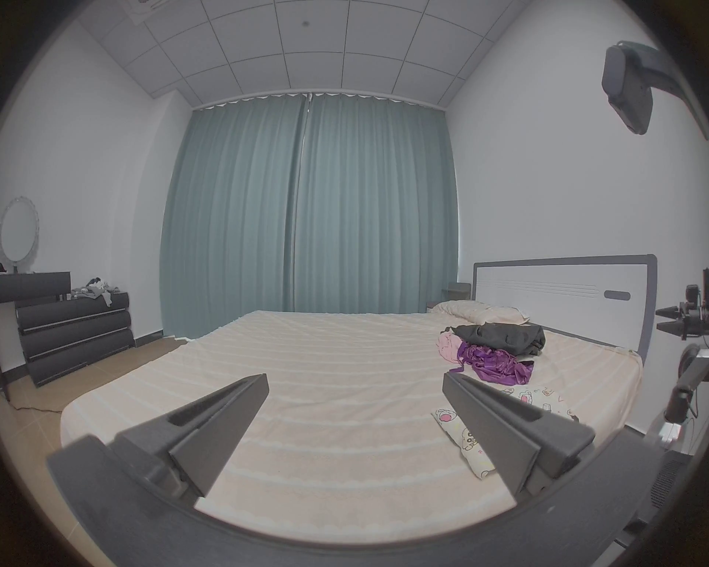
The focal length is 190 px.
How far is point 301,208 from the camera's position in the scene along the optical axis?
1713 mm

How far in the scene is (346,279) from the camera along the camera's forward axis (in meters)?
1.785

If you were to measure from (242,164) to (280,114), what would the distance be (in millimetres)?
761

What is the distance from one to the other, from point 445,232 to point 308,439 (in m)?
2.120

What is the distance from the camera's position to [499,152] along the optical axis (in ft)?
3.933

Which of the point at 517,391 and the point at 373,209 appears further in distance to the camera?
the point at 373,209

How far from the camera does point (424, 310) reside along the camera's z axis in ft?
6.540

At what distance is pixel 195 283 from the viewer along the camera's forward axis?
160.7 centimetres

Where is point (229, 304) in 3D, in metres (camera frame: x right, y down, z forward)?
(-1.203, 0.207, 1.653)

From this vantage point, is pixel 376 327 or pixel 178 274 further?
pixel 178 274

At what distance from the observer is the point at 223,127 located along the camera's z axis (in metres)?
1.570

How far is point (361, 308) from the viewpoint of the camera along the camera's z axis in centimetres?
180.1

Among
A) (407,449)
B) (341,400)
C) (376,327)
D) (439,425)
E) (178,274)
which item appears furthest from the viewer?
(178,274)

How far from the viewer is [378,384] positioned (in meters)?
0.527

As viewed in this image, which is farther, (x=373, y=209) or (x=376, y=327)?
(x=373, y=209)

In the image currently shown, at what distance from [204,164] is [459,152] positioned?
9.412 ft

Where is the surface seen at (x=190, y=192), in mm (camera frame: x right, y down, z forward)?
(-1779, -996, 1564)

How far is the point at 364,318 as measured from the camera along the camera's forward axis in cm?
138.4

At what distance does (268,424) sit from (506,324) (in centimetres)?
99.4

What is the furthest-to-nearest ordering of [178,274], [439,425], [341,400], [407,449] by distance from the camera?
[178,274]
[341,400]
[439,425]
[407,449]

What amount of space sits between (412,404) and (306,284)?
1.480 meters

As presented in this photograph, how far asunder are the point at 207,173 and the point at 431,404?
2.603m

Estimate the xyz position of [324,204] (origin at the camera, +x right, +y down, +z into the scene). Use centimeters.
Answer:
(-28.6, -74.9, 173.7)
